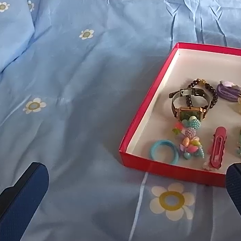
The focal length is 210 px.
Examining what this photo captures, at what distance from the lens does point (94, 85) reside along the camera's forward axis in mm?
410

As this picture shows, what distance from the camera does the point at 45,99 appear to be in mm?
410

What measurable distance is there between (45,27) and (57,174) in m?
0.586

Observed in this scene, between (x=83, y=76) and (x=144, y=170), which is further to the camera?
(x=83, y=76)

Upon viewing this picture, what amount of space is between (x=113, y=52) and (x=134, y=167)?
0.341 meters

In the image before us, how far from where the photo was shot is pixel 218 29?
1.598 feet

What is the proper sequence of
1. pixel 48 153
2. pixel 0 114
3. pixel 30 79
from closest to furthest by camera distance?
1. pixel 48 153
2. pixel 0 114
3. pixel 30 79

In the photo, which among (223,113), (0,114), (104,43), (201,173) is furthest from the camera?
(104,43)

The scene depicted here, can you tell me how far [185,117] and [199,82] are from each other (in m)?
0.092

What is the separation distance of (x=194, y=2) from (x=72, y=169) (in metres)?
0.529

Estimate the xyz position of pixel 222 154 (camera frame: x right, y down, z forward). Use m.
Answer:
(0.112, 0.040, 0.217)

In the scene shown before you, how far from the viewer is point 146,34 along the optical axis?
1.785 feet

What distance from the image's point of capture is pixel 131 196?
0.705 ft

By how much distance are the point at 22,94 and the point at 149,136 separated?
0.323 meters

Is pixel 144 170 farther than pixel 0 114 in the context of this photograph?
No

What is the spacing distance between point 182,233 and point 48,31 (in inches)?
27.93

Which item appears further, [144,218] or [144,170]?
[144,170]

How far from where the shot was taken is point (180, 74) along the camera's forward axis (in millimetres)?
360

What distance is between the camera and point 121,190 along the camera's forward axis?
0.730ft

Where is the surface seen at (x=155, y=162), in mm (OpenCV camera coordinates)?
(35, 43, 211)

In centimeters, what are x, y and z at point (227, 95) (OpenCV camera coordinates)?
(16.1, -3.6, 29.1)

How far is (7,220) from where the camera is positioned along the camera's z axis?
0.066 m

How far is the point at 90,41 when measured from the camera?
0.568 metres
